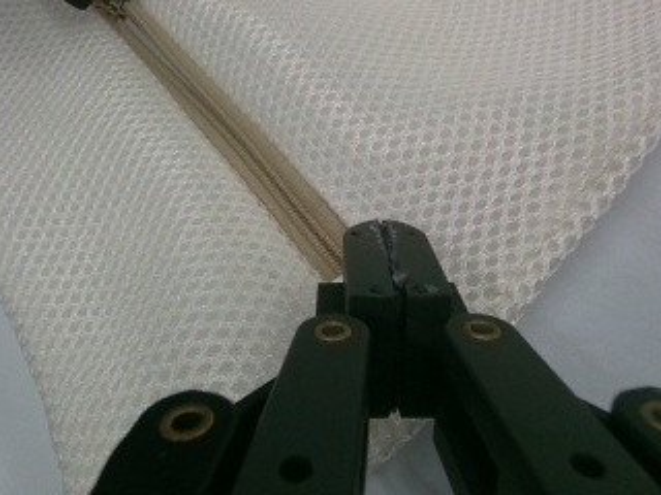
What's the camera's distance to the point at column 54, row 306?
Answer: ~10.9 centimetres
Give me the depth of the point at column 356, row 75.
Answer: ~13.4 centimetres
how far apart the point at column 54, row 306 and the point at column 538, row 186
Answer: ~11.6 centimetres
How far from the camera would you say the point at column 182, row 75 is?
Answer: ~15.6 centimetres
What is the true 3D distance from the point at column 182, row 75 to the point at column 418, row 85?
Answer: ~8.1 centimetres
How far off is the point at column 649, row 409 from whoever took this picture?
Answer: ~5.4 centimetres
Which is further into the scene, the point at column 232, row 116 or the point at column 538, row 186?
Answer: The point at column 232, row 116
